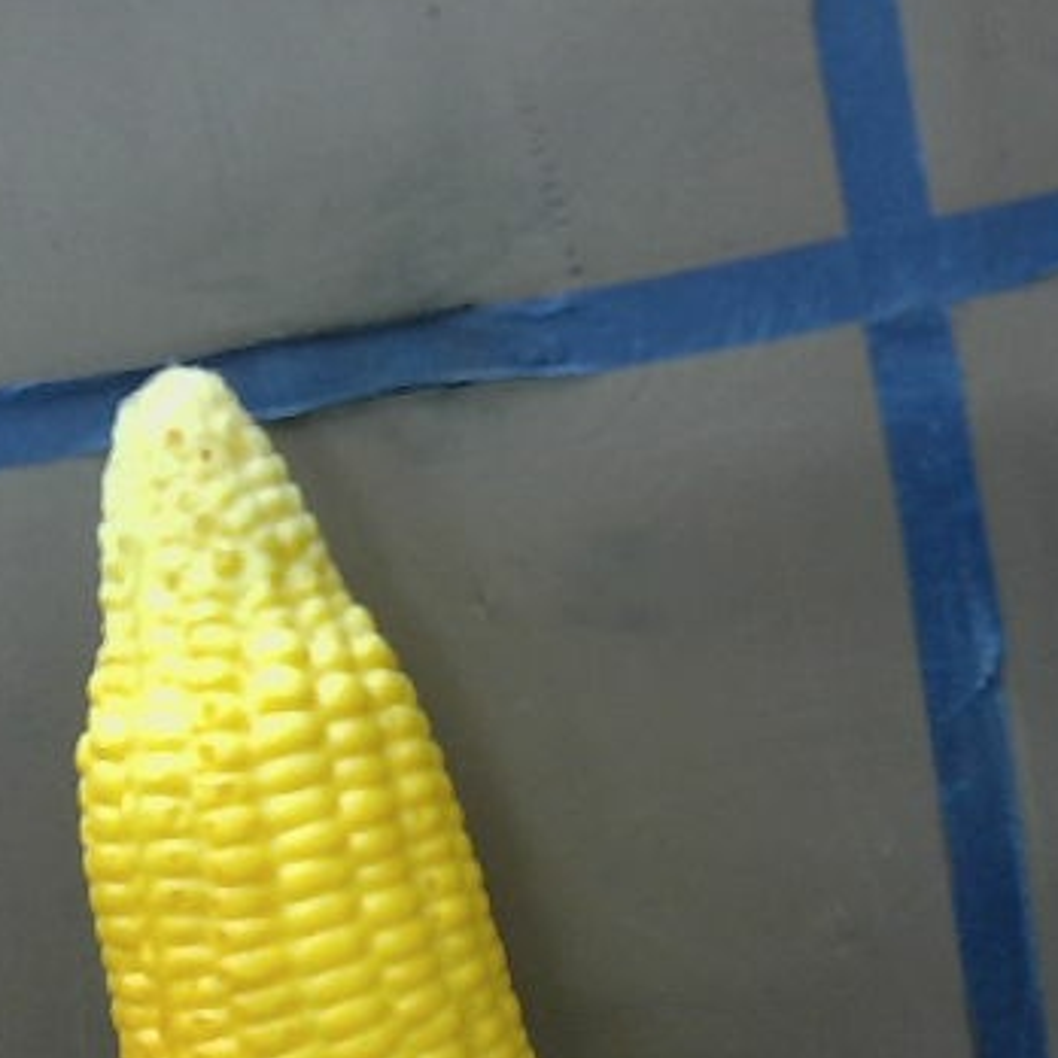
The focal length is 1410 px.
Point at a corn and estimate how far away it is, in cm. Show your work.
Pixel: (314, 1010)
Endpoints: (103, 956), (471, 860)
Span in the image = √((471 − 103)² + (956 − 860)²) = 380 px
Actual span ≈ 4.2 cm
Depth = focal length × actual span ÷ span in the image = 1410 × 4.2 ÷ 380 = 15.6 cm
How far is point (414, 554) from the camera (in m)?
0.179
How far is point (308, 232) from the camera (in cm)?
17.0
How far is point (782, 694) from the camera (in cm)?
17.9
